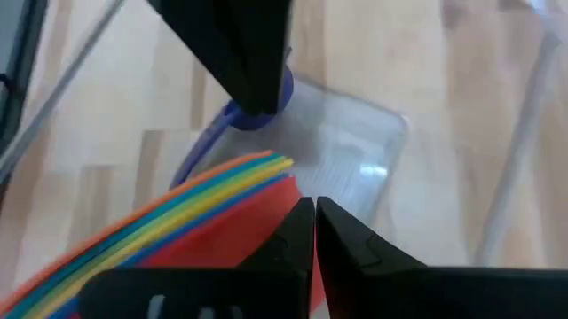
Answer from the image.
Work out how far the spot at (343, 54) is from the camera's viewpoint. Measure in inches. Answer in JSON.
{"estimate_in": 8.6}
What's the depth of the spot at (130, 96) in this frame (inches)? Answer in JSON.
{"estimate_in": 8.7}
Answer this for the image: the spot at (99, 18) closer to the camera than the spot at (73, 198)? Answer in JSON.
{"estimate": false}
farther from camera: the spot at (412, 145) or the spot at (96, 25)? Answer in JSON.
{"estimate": "spot at (96, 25)"}
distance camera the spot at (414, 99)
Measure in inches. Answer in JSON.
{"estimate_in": 8.2}
